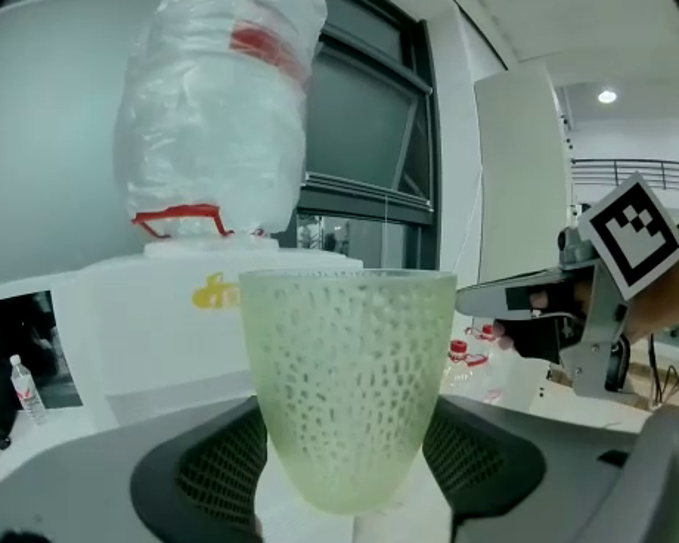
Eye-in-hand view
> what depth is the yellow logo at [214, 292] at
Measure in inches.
~6.4 in.
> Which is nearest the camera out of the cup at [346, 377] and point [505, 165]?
The cup at [346, 377].
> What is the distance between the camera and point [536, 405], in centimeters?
~75.5 cm.
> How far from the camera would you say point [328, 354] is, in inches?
~2.1 in.
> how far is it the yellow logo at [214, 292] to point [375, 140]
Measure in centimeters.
~127.2 cm.
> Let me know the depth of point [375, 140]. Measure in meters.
~1.148 m.
